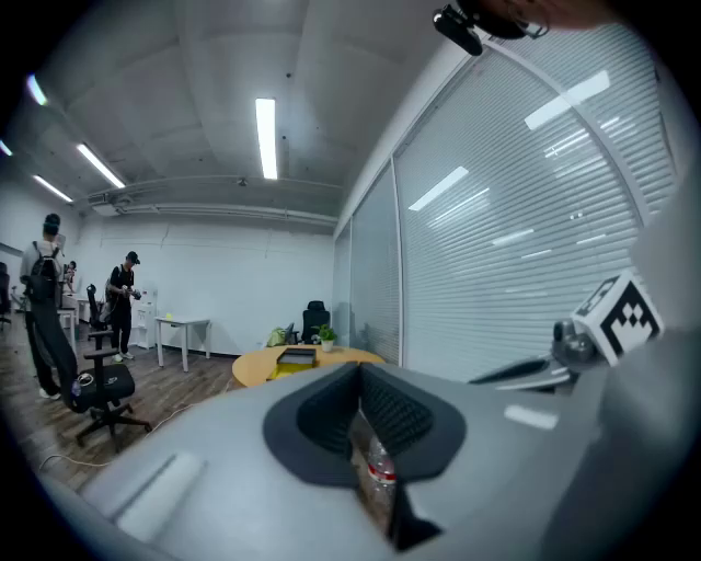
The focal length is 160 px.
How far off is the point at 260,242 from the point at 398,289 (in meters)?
3.09

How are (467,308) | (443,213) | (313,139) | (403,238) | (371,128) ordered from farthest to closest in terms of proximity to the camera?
(313,139) > (371,128) > (403,238) > (443,213) > (467,308)

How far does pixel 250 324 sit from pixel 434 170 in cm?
350.3

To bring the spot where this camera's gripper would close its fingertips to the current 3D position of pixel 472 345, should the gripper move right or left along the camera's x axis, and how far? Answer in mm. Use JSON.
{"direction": "right", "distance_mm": 481}

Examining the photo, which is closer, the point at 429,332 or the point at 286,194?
the point at 429,332

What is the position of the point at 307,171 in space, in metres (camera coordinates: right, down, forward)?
(-0.900, -2.140, 2.869)

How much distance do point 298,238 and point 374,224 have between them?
7.506ft

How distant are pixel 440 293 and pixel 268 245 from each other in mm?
3307

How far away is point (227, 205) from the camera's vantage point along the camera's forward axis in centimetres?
242.2

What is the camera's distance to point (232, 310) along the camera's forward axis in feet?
8.98

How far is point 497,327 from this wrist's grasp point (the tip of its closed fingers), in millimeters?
646

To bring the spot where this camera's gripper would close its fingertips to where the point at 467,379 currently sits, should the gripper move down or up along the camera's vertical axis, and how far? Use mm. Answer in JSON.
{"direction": "down", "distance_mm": 369}

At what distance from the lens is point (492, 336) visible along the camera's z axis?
490mm

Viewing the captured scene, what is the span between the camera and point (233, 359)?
250.4 centimetres

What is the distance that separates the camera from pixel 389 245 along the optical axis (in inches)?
50.00

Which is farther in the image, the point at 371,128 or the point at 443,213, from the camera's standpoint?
the point at 371,128

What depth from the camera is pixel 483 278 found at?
1.820ft

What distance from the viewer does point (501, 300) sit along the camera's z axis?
1.565ft

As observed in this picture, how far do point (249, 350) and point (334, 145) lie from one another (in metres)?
4.00

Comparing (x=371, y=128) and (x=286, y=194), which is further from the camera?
(x=286, y=194)

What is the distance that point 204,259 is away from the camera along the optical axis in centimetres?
266.1

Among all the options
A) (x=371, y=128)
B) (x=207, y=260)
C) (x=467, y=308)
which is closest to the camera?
(x=467, y=308)

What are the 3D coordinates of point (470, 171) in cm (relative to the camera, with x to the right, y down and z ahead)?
(54.6, -50.3, 59.0)

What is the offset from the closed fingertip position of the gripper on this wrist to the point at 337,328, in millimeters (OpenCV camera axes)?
(-247, 728, 2470)

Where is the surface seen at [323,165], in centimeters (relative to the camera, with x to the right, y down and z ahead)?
(-55.2, -215.4, 274.9)

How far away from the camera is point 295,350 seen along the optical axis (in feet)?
3.30

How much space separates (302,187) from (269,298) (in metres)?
2.30
